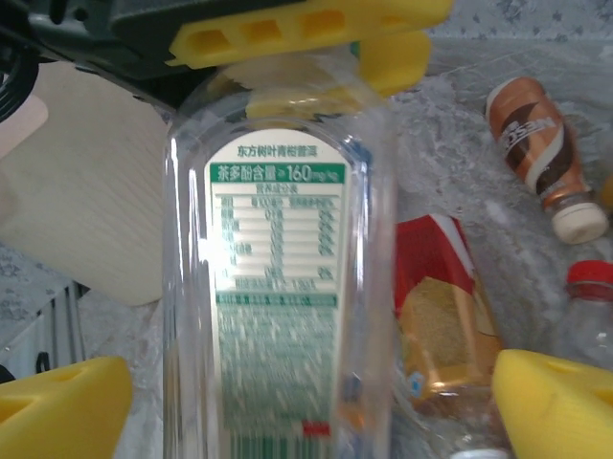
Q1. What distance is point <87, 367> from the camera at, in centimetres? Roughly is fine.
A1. 8 cm

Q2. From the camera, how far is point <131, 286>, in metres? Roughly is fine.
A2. 0.48 m

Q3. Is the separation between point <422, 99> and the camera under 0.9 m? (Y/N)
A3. Y

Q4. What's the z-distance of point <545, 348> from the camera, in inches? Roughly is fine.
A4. 10 in

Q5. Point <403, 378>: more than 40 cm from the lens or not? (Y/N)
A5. N

